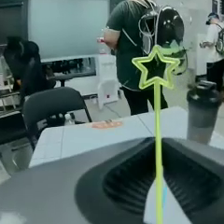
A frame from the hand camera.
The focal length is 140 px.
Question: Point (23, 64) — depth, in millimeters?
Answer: I'd say 1376 millimeters.

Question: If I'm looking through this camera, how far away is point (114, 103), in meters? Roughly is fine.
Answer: Around 2.65 meters.

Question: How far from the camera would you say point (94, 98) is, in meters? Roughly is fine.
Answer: Looks like 2.85 meters.

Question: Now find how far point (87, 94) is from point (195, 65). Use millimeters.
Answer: Somewhere around 2452 millimeters.

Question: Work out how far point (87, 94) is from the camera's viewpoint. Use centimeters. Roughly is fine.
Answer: Estimated at 277 centimeters.

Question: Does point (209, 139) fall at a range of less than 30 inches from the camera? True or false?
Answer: true

